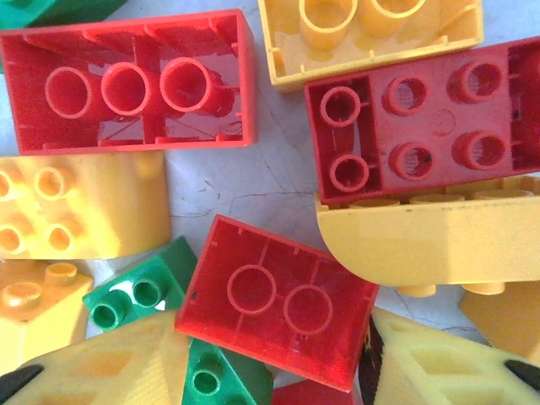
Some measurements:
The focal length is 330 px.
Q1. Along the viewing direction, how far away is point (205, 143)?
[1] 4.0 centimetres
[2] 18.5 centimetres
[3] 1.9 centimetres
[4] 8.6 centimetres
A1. 4

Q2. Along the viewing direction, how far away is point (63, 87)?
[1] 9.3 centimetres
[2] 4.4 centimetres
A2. 1

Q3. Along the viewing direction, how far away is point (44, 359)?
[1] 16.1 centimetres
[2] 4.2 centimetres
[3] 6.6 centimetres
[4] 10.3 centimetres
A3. 3

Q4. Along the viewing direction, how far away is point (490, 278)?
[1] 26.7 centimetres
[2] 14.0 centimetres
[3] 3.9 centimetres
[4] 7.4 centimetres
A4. 4

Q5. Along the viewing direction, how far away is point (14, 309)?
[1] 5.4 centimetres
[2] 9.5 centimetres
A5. 2

